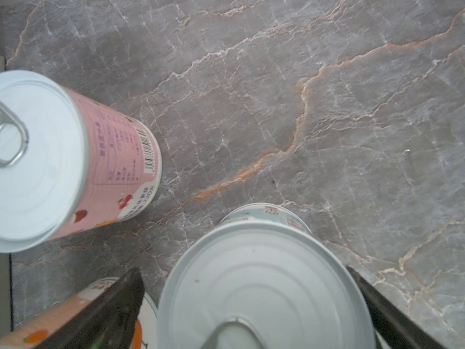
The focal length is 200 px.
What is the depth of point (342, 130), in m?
0.13
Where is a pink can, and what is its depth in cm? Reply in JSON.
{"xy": [58, 163], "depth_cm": 8.5}
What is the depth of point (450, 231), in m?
0.12
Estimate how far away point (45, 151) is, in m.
0.09
